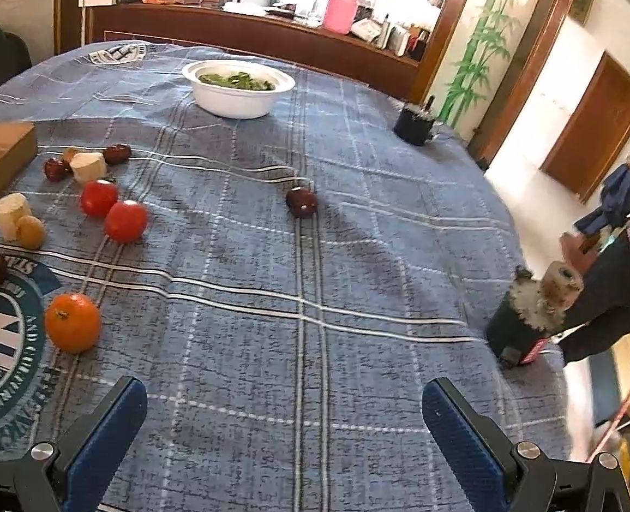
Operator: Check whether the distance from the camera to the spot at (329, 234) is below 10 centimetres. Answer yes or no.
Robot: No.
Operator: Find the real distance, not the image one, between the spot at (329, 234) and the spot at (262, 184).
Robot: 8.8 centimetres.
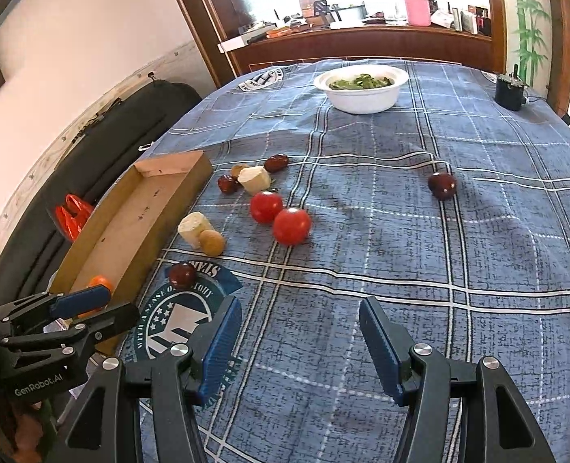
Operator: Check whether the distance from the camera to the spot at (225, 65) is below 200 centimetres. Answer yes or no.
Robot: Yes.
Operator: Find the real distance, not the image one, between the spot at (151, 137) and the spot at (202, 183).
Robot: 106.2 centimetres.
